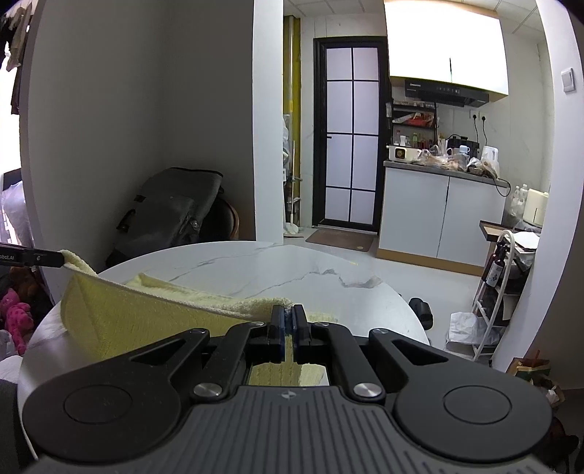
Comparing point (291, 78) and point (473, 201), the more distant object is point (291, 78).
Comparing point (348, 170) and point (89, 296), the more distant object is point (348, 170).
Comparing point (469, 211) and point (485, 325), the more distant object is point (469, 211).
